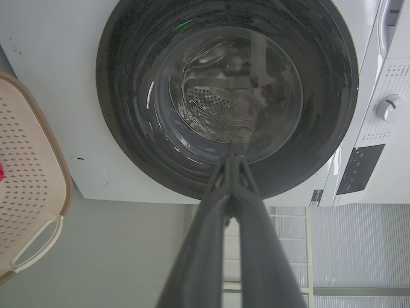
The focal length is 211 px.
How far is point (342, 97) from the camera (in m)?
0.39
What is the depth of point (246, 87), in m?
0.46
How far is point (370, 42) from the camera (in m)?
0.36
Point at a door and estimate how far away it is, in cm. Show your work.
Pixel: (135, 124)
Endpoints: (98, 99), (356, 99)
Apparent size = 356 - 98 = 258 px
Real size ~ 49.4 cm
Distance = focal length * real size / apparent size = 211 * 49.4 / 258 = 40.4 cm
